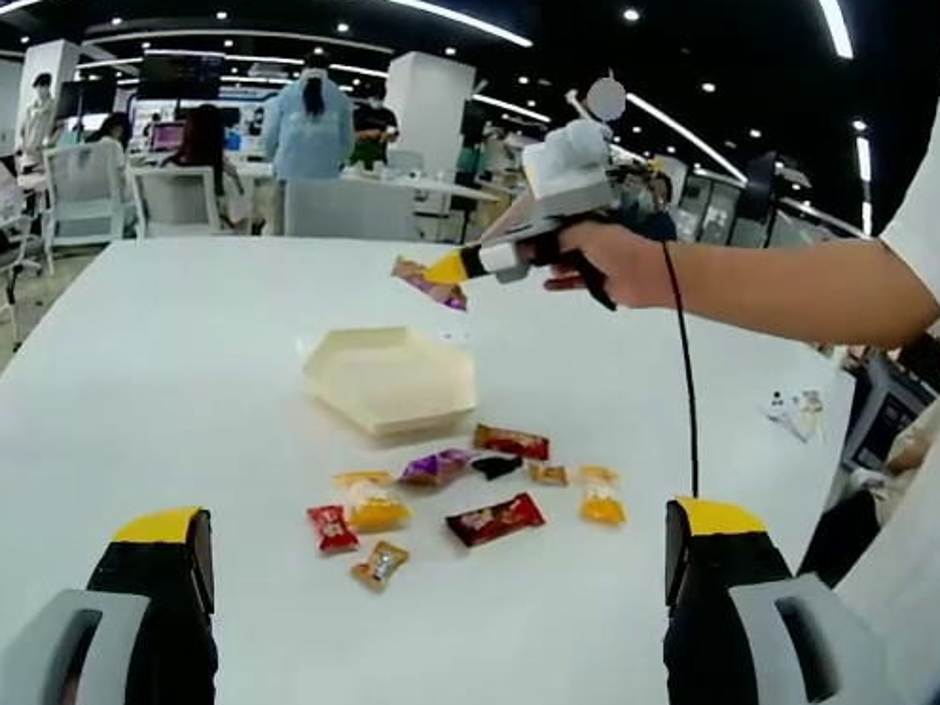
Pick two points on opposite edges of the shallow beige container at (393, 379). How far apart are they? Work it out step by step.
Actual span ≈ 19.5 cm
Edge pixels: (310, 384), (473, 377)
Apparent span = √((473 - 310)² + (384 - 377)²) = 163 px
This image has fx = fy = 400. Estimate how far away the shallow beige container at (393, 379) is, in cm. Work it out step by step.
Depth = focal length · actual span / apparent span = 400 · 19.5 / 163 = 47.9 cm
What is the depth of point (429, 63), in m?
4.877
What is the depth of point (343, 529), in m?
0.275
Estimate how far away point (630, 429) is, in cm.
48.2
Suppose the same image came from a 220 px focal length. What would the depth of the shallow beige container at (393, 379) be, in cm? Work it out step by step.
Depth = focal length · actual span / apparent span = 220 · 19.5 / 163 = 26.3 cm
